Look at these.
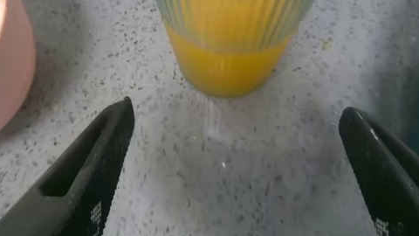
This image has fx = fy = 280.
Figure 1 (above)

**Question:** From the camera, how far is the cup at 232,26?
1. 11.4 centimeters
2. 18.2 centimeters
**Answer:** 1.

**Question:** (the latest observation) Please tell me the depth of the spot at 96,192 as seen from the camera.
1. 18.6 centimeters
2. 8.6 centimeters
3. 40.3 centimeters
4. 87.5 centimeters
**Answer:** 2.

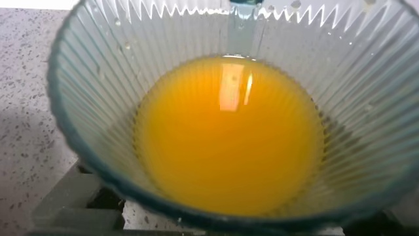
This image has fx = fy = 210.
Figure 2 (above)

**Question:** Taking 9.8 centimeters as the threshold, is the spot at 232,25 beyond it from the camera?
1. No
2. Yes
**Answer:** 2.

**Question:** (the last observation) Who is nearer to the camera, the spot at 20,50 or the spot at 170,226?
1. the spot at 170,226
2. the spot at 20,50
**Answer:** 1.

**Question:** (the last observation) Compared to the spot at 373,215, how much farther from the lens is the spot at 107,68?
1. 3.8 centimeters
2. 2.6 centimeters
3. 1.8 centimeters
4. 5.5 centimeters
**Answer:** 1.

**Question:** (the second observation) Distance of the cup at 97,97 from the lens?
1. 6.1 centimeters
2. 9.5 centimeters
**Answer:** 2.

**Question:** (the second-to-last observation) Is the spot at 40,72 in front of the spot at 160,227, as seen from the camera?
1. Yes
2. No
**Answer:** 2.

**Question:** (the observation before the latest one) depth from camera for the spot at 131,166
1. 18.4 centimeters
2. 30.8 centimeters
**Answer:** 1.

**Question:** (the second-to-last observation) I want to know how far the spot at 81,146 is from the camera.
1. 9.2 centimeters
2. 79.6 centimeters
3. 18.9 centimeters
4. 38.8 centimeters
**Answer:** 1.

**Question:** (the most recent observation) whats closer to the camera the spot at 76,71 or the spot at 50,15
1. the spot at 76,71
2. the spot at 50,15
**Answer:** 1.

